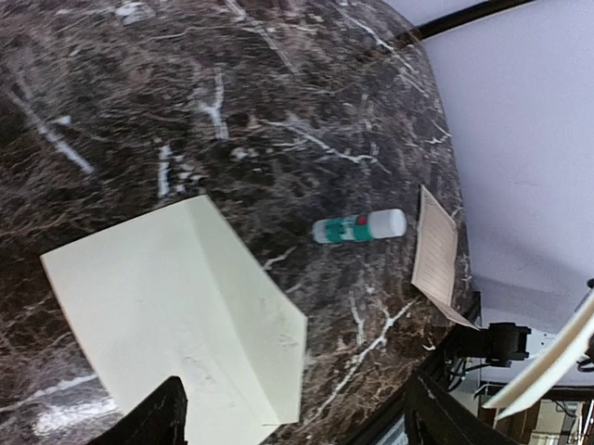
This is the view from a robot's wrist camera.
- For the small white bottle, is its width over 0.04 m? Write 1 for yes and 0 for no.
- 0
- What depth would a depth sensor at the camera report for the small white bottle? No need to be exact.
- 0.26 m
